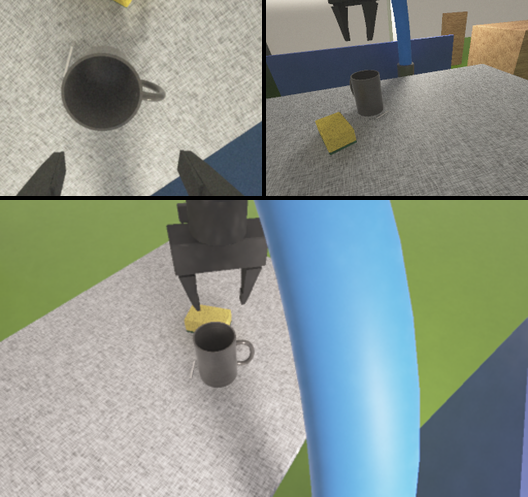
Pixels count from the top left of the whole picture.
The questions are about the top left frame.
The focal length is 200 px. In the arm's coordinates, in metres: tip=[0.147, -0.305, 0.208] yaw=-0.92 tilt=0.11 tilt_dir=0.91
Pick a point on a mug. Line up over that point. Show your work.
Mug: at (105, 89)
Going straight down, the gripper lands at: (114, 82)
Error right in the image ~ -0.013 m
Error up in the image ~ -0.012 m
Image right, in the arm's axes = (cos(yaw), sin(yaw)) = (cos(-0.92), sin(-0.92)) = (0.606, -0.796)
Image up, in the arm's axes = (-sin(yaw), cos(yaw)) = (0.796, 0.606)
Move = error right * image right + error up * image up = -0.013 * (0.606, -0.796) + (-0.012) * (0.796, 0.606) = (-0.017, 0.003) m
Target = tip + move = (0.147, -0.305) + (-0.017, 0.003) = (0.130, -0.302) m
Length of the move = sqrt((-0.017)**2 + 0.003**2) = 0.017 m
Lined up before moving (within 0.02 m)? 0.017 < 0.02, so yes
